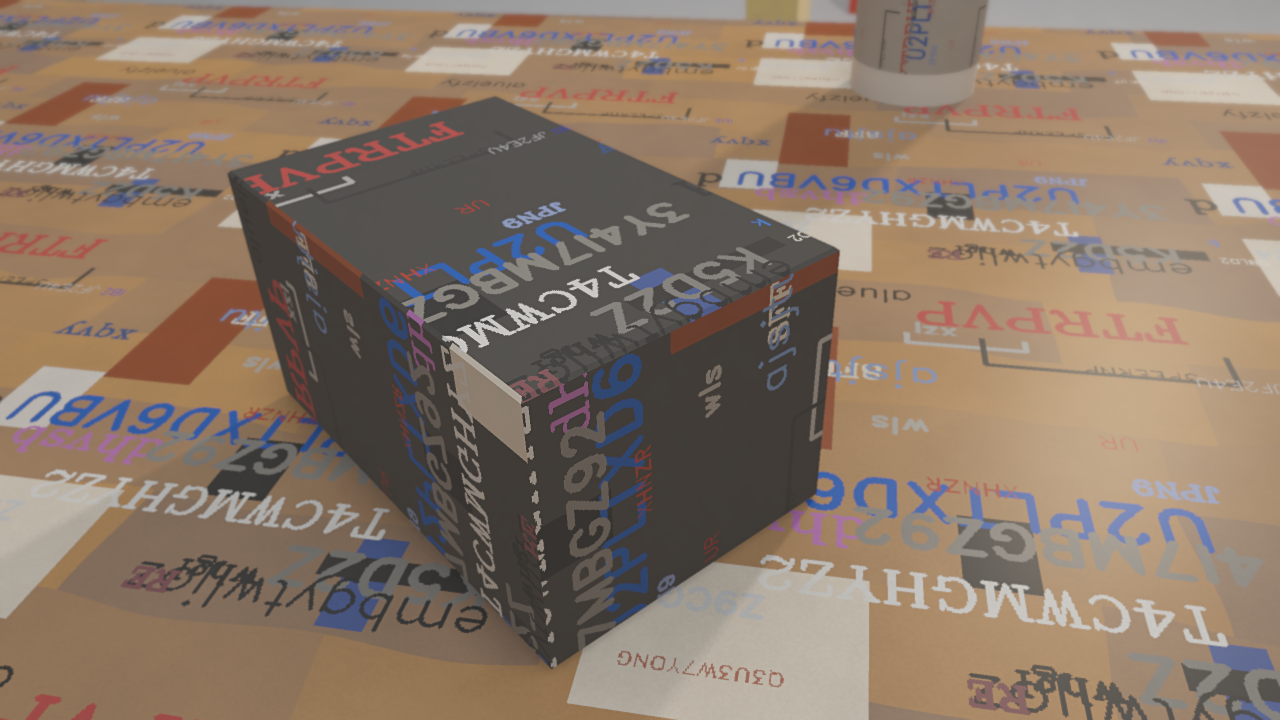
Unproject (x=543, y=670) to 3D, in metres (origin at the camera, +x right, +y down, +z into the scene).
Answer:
(-0.020, 0.064, 0.204)

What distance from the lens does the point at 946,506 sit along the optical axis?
0.791ft

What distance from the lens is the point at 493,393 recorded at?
0.566 feet

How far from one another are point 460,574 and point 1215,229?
295mm

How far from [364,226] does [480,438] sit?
65mm

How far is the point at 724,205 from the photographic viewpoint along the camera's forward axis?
8.84 inches

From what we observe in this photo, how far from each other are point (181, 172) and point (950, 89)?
346mm

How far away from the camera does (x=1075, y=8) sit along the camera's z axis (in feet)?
10.05

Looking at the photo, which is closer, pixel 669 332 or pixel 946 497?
pixel 669 332

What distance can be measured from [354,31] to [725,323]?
1.588ft

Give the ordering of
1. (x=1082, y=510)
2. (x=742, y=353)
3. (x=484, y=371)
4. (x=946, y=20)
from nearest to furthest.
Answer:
(x=484, y=371) → (x=742, y=353) → (x=1082, y=510) → (x=946, y=20)

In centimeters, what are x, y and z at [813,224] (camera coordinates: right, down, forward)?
(6.4, -5.0, 36.8)

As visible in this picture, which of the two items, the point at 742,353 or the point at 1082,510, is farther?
the point at 1082,510

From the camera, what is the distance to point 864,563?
226 mm

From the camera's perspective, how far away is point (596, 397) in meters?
0.18

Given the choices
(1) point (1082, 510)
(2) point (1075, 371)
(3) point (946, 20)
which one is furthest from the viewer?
(3) point (946, 20)

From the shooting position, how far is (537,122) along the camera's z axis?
0.889 feet

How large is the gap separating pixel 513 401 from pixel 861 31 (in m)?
0.36

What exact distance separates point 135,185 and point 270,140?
0.207ft

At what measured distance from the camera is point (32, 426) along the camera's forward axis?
277 millimetres

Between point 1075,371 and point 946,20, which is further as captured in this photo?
point 946,20

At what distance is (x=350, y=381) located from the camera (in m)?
0.23

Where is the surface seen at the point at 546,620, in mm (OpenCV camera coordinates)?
(-18, 51, 195)
